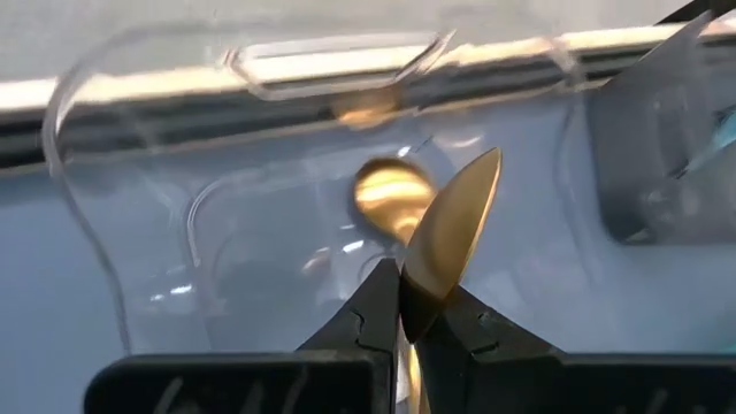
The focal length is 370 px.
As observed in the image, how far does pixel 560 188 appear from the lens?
26.2 cm

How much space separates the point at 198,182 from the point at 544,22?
0.910 feet

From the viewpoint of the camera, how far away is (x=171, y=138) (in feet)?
0.608

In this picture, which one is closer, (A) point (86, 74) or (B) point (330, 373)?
(B) point (330, 373)

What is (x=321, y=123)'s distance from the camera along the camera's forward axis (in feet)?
0.700

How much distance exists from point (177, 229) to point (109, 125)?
5.8cm

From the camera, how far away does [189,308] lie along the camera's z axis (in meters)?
0.175

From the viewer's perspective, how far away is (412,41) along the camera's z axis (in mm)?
241

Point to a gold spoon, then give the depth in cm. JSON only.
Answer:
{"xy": [451, 235], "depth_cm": 7.2}

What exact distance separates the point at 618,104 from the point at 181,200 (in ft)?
0.938

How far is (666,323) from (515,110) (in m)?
0.190

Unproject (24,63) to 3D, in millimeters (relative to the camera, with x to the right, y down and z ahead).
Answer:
(-165, -70, 176)

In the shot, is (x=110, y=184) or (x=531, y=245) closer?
(x=110, y=184)

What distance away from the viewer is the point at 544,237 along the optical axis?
0.250 m

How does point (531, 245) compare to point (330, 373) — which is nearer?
point (330, 373)

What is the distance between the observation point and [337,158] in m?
0.212

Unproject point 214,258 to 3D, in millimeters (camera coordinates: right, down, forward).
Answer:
(-77, 23, 182)

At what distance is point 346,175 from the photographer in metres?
0.211
